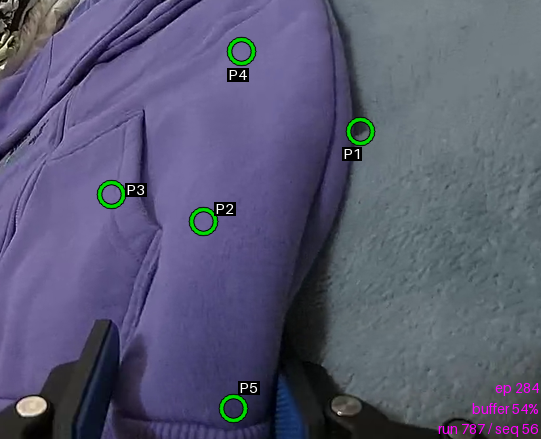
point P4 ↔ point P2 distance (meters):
0.116
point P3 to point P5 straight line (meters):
0.138
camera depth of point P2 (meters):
0.123
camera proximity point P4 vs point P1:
point P1
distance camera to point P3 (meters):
0.193
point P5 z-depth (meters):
0.092
